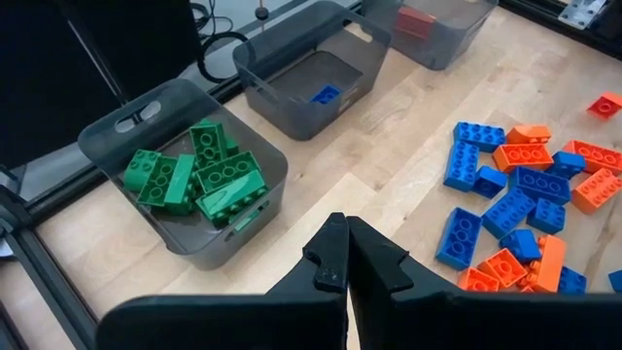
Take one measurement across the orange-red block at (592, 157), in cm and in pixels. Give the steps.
Physical size ≈ 3.8 cm
Endpoints: (589, 172), (596, 146)
Size in the image = √((596 − 589)² + (172 − 146)²) = 27 px
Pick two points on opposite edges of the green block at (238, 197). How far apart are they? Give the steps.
Physical size ≈ 7.0 cm
Endpoints: (205, 215), (265, 184)
Size in the image = √((265 − 205)² + (215 − 184)²) = 68 px
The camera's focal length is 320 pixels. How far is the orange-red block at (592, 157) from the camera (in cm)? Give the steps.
Depth = focal length × physical size / size in the image = 320 × 3.8 / 27 = 45.0 cm
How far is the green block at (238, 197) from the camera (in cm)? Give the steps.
Depth = focal length × physical size / size in the image = 320 × 7.0 / 68 = 32.9 cm
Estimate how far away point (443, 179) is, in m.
0.411
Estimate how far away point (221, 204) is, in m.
0.314
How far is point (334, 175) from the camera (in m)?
0.408
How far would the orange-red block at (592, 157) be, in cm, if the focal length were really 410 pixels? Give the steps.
Depth = focal length × physical size / size in the image = 410 × 3.8 / 27 = 57.7 cm
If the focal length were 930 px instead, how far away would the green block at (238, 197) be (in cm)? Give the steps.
Depth = focal length × physical size / size in the image = 930 × 7.0 / 68 = 95.7 cm
